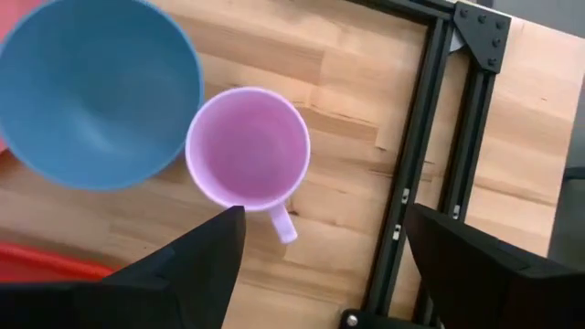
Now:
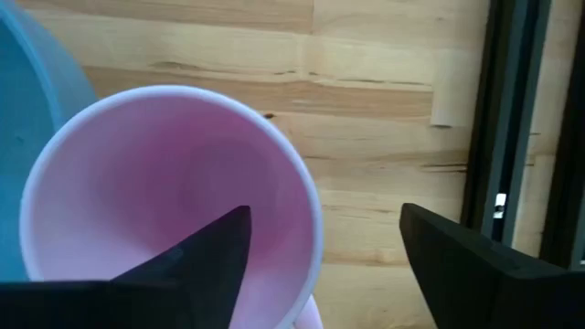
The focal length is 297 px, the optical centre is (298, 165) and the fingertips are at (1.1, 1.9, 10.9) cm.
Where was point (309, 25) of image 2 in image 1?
[316, 80]
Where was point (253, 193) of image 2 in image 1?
[269, 163]
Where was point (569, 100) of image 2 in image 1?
[451, 147]
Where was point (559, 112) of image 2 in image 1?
[447, 154]
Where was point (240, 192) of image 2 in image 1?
[261, 160]
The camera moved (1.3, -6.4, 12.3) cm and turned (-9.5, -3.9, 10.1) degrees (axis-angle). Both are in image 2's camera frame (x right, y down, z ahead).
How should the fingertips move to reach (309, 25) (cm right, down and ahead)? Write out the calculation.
In image 1: (316, 80)
Lens distortion: small
Corrected for the turn = (316, 80) rotated by (9.5, 3.9, -10.1) degrees = (317, 19)
Parallax in x = 317 - 309 = 8 px, too small to triangulate
Estimated depth ~ 17.3 cm
Right of the camera ~ 0.6 cm
Down from the camera ~ -8.3 cm
Offset = (right, down, depth) - fingertips = (0.6, -8.3, 17.3) - (1.1, 1.9, 10.9) = (-0.5, -10.2, 6.4) cm
Between the fingers? no
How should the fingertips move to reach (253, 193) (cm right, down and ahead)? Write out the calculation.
In image 1: (269, 163)
Lens distortion: small
Corrected for the turn = (269, 163) rotated by (9.5, 3.9, -10.1) degrees = (285, 117)
Parallax in y = 117 - 193 = -76 px
Pixels from centre = 117 - 165 = -48 px
Depth = (focal length * move down - pixels from centre * move ahead) / parallax = (297 * (-6.4) - (-48) * 12.3) / (-76) = (-1900.8 - (-590.4)) / (-76) = -1310.4 / (-76) = 17.2 cm
Right of the camera = (x - centre x) * depth / focal length = (253 - 298) * 17.2 / 297 = -2.6 cm
Down from the camera = (y - centre y) * depth / focal length = (193 - 165) * 17.2 / 297 = 1.6 cm
Offset = (right, down, depth) - fingertips = (-2.6, 1.6, 17.2) - (1.1, 1.9, 10.9) = (-3.7, -0.3, 6.3) cm
Between the fingers? no
